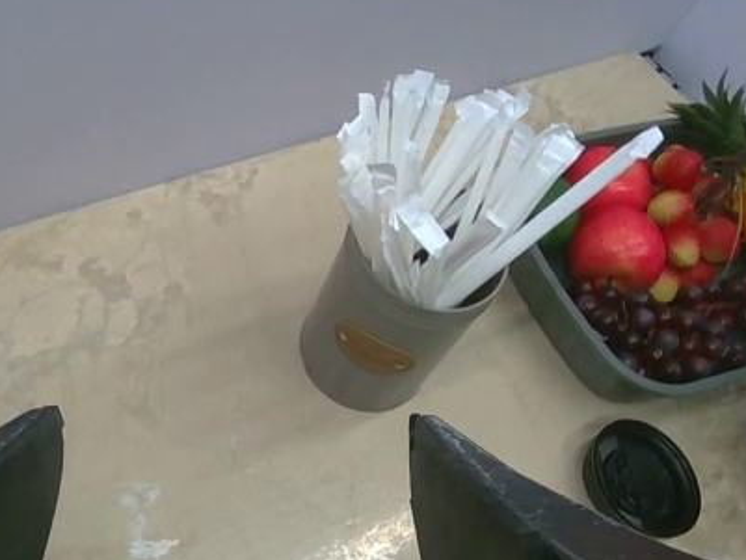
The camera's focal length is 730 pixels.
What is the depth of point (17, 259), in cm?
57.6
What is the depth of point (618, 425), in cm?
56.7
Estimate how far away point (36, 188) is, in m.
0.571
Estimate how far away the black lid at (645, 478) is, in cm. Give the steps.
True size: about 9.4 cm
Opposite edges: (590, 450), (699, 505)
Size in the image = sqrt((699 - 590)^2 + (505 - 450)^2) = 122 px
Distance = focal length * true size / size in the image = 730 * 9.4 / 122 = 56.2 cm
